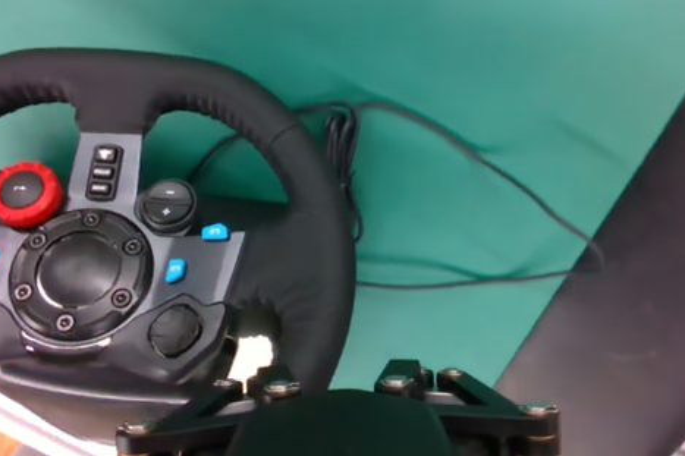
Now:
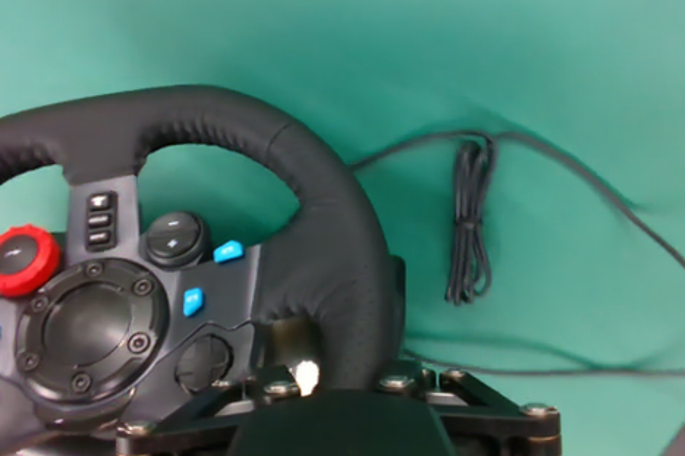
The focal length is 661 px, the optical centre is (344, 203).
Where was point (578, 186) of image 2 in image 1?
[433, 144]
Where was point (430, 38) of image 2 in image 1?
[298, 17]
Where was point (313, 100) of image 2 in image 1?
hidden
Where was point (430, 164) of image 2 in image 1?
hidden
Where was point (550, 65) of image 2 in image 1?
[404, 39]
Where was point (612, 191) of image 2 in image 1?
[461, 147]
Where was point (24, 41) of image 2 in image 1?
out of view
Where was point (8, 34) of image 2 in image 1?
out of view
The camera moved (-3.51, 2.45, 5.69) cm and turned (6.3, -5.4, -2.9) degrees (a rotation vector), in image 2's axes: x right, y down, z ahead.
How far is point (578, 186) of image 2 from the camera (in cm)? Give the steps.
Same point in image 1: (433, 144)
Lens distortion: small
Without the rotation = (433, 144) rotated by (-6.3, 5.4, 2.9) degrees = (498, 223)
Disparity in x = 498 - 578 = -80 px
Pixels from centre = 498 - 344 = 154 px
Depth = (focal length · move right - pixels from centre · move ahead) / disparity = (661 · (-3.51) - 154 · 5.69) / (-80) = (-2320.11 - 876.26) / (-80) = -3196.37 / (-80) = 40.0 cm
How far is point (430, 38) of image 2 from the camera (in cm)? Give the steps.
Same point in image 1: (298, 17)
Lens distortion: small
Without the rotation = (298, 17) rotated by (-6.3, 5.4, 2.9) degrees = (368, 93)
Disparity in x = 368 - 430 = -62 px
Pixels from centre = 368 - 344 = 24 px
Depth = (focal length · move right - pixels from centre · move ahead) / disparity = (661 · (-3.51) - 24 · 5.69) / (-62) = (-2320.11 - 136.56) / (-62) = -2456.67 / (-62) = 39.6 cm
